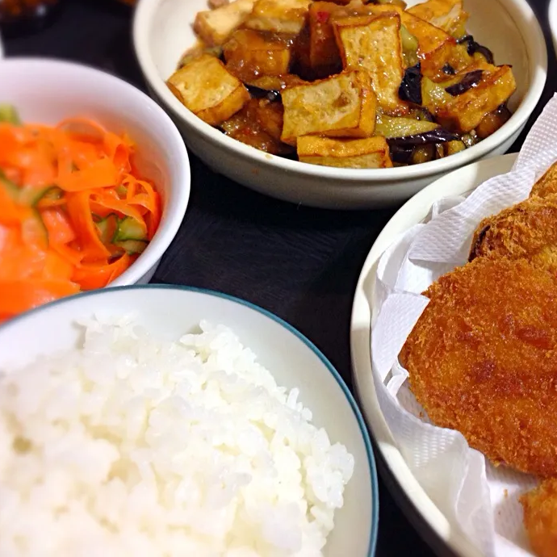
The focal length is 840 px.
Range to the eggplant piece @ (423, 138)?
350 mm
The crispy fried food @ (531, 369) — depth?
281 mm
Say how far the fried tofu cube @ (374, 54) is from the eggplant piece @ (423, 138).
41 mm
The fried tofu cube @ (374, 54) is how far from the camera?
354 mm
